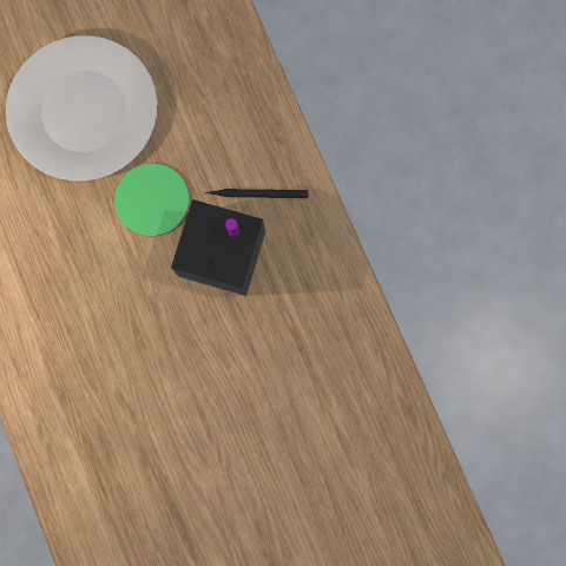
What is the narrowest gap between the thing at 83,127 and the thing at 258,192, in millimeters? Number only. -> 98
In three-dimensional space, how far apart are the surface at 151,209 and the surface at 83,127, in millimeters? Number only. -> 145
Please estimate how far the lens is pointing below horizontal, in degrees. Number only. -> 82
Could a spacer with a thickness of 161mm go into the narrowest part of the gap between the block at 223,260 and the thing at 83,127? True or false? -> False
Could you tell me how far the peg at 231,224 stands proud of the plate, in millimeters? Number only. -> 40
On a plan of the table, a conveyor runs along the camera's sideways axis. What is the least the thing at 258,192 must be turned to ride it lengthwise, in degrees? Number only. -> 1
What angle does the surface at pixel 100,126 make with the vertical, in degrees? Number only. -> 90
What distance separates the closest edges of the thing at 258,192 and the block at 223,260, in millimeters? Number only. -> 26
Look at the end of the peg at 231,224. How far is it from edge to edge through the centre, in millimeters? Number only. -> 14
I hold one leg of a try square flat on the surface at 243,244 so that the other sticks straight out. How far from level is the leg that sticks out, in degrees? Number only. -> 90
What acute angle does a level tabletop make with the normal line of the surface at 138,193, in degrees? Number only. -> 90
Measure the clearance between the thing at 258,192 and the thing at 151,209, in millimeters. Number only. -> 21
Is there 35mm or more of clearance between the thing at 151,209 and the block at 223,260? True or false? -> False
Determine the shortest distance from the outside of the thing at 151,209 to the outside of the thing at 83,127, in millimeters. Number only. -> 14
